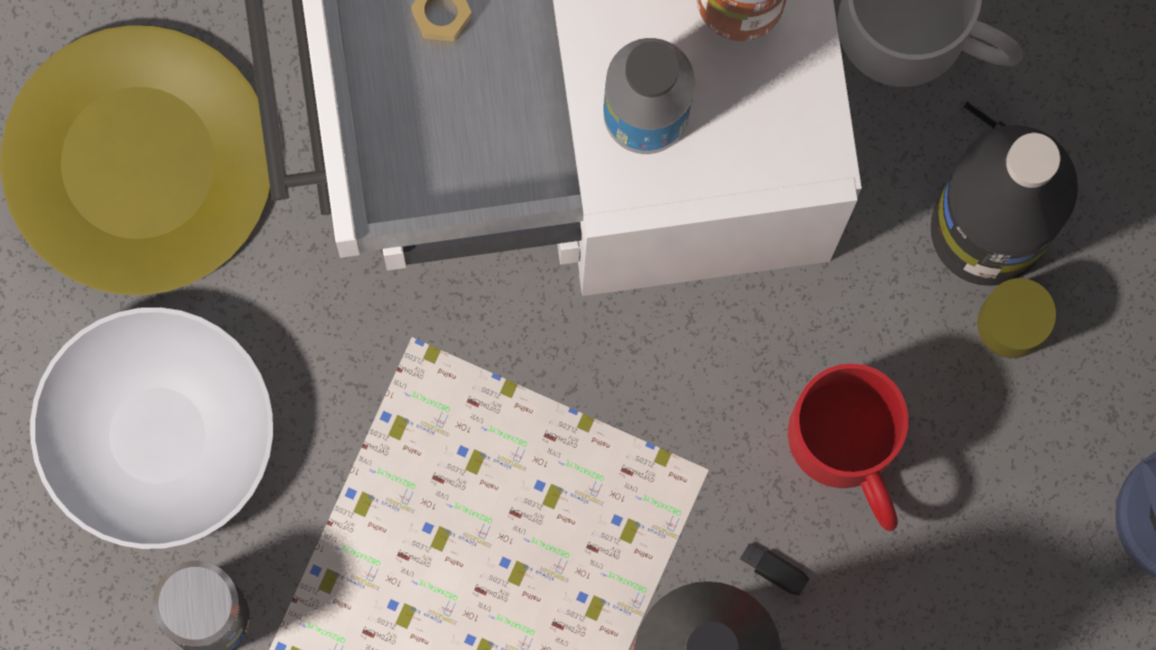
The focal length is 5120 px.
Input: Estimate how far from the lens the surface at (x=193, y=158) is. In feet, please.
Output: around 10.9 feet
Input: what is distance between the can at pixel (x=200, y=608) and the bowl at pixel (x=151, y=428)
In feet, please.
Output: around 0.6 feet
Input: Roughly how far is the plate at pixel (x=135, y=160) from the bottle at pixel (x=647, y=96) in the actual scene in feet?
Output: around 1.8 feet
